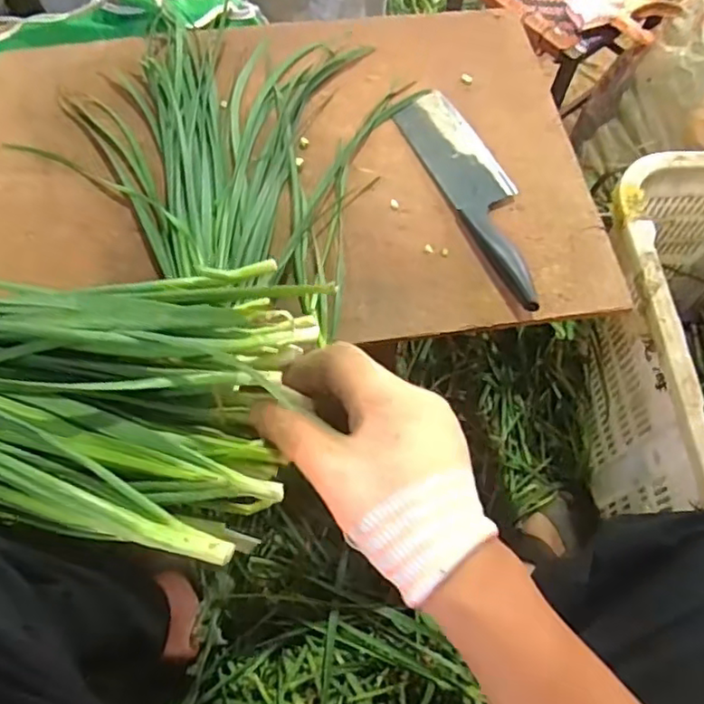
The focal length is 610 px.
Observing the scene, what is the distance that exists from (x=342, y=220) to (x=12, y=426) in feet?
1.32

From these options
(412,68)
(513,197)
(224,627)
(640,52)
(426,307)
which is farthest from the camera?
(640,52)

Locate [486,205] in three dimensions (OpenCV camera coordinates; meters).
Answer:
(0.138, -0.149, 0.623)

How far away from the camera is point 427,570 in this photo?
270 millimetres

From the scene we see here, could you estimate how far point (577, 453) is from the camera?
911mm

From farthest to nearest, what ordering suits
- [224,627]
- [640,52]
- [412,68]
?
[640,52] > [224,627] > [412,68]

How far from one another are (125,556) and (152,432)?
1.947 feet

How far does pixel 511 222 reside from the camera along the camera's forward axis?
2.040ft

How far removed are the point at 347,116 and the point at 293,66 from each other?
9.5 centimetres

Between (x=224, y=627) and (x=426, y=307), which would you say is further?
(x=224, y=627)

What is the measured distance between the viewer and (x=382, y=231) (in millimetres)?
612

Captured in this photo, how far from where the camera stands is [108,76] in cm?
69.1

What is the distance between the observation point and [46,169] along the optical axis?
0.65 meters

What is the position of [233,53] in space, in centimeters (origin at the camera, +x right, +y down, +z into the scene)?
(-13.5, -34.1, 70.3)

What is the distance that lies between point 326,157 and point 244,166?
86 mm

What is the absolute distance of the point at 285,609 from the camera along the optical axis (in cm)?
79.8

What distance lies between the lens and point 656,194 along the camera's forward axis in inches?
30.86

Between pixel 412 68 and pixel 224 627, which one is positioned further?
pixel 224 627

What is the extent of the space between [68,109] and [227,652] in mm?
669

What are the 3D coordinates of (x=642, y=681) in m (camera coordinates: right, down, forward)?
(0.189, 0.214, 0.395)

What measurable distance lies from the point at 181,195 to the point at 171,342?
0.34 meters

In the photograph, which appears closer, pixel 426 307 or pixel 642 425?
pixel 426 307

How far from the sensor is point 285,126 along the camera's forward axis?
0.66 meters
